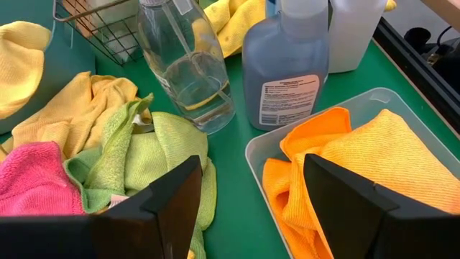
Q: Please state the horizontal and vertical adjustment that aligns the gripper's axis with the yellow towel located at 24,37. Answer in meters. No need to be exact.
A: Shift 0.26 m left and 0.06 m up.
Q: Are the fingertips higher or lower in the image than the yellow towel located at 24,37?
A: In the image, the fingertips appear lower than the yellow towel located at 24,37.
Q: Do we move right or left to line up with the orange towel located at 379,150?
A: Right, judging by the image.
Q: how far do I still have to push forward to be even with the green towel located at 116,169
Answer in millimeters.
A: 147 mm forward.
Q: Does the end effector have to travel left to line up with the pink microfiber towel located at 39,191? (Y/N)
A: Y
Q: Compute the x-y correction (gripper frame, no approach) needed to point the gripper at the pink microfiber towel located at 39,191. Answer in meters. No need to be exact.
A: It's 0.21 m left and 0.09 m down.
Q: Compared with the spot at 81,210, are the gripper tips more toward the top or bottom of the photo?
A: The gripper tips are closer to the top edge than the spot at 81,210.
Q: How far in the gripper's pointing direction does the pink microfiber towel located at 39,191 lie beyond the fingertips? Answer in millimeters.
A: About 112 mm along the axis.
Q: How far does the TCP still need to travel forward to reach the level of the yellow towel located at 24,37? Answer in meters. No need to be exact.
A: Approximately 0.20 m.
